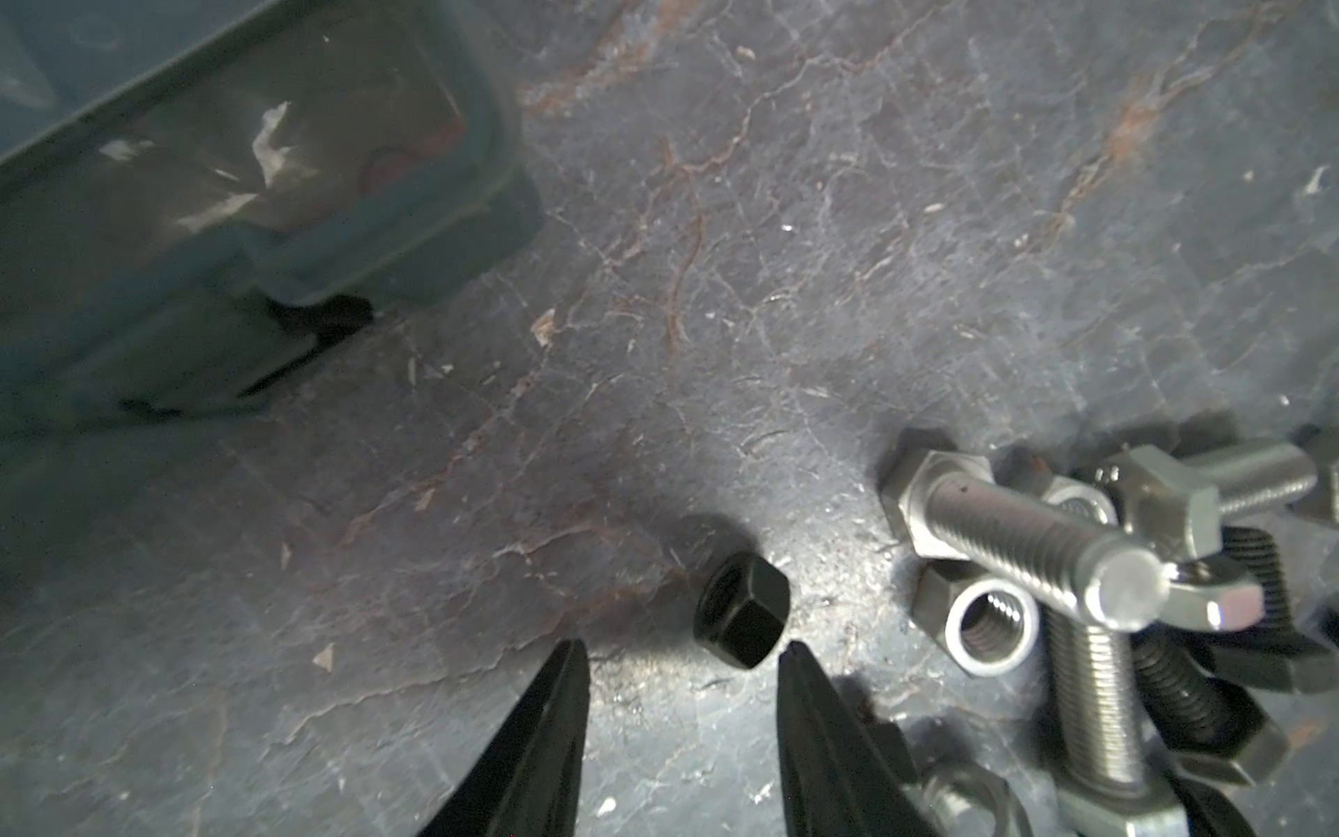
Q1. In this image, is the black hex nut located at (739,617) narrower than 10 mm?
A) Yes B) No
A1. B

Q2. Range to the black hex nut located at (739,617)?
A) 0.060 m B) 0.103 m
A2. B

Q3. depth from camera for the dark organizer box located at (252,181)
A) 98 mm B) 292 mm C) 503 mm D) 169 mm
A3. A

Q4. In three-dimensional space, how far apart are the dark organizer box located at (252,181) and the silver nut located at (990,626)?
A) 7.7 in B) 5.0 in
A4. A

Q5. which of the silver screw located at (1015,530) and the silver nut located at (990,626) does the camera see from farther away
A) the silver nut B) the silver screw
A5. A

